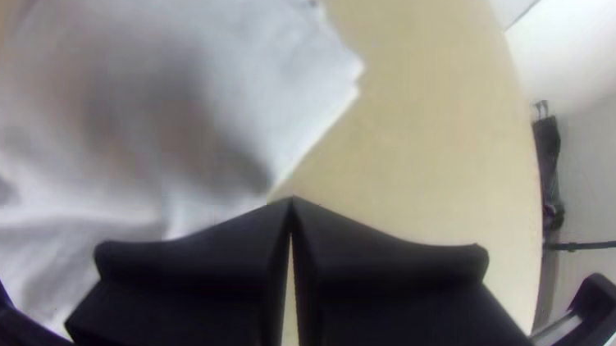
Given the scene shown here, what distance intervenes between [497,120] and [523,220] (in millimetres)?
78

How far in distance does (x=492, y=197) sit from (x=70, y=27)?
31.9 cm

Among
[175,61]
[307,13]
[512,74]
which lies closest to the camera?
[175,61]

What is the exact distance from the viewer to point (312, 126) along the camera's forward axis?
14.2 cm

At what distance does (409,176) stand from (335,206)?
4.6 cm

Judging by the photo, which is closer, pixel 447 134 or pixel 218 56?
pixel 218 56

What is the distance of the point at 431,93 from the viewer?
16.3 cm

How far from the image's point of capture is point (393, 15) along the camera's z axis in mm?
167

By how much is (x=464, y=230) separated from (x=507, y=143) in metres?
0.075

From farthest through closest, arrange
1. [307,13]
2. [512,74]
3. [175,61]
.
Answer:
[512,74], [307,13], [175,61]

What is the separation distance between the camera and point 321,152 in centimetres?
14.5

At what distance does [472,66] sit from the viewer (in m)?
0.173

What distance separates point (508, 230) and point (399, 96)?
4.91 inches

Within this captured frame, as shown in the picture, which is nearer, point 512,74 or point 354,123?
point 354,123

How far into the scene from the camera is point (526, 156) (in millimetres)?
171

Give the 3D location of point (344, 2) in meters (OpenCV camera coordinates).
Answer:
(0.026, -0.113, 0.163)

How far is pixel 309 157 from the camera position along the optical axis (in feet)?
0.469

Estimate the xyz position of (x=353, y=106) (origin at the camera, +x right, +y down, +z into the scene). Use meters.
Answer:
(0.025, -0.037, 0.153)

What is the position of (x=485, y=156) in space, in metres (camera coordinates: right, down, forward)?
(0.119, -0.007, 0.163)

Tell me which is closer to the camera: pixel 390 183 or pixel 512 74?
pixel 390 183

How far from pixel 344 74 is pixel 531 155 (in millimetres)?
165

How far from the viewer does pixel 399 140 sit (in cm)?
15.4

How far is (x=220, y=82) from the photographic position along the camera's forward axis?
0.131 meters
